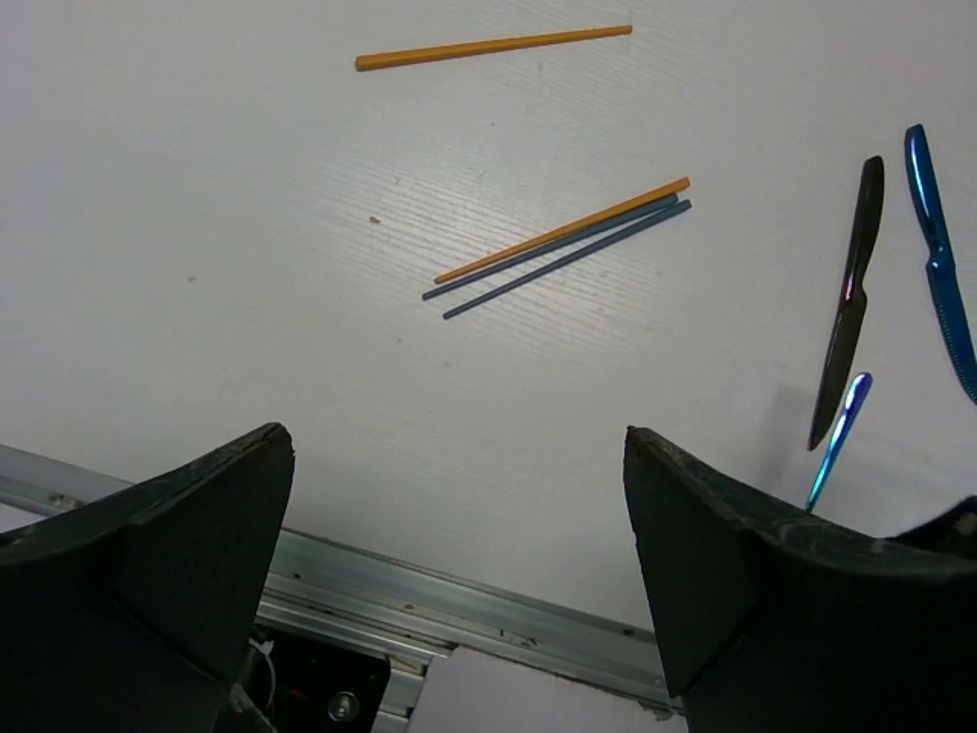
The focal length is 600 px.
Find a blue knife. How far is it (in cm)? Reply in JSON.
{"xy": [941, 268], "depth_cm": 44.0}
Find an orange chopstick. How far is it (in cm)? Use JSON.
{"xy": [371, 61], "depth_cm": 38.2}
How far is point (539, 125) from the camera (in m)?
0.402
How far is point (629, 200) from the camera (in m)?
0.410
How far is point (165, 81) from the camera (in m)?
0.372
